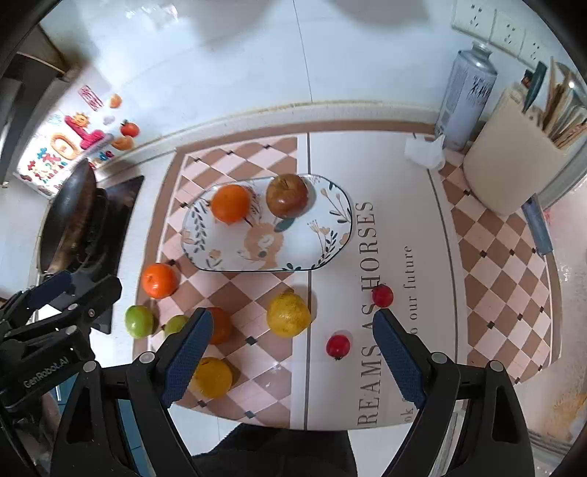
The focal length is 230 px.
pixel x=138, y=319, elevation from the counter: 4.2 cm
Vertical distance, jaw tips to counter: 19.0 cm
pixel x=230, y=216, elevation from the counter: 4.0 cm
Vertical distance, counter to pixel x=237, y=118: 4.2 cm
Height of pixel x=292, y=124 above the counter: 0.0 cm
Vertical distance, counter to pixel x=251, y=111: 4.6 cm
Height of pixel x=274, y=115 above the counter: 3.2 cm
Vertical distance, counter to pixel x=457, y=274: 0.0 cm
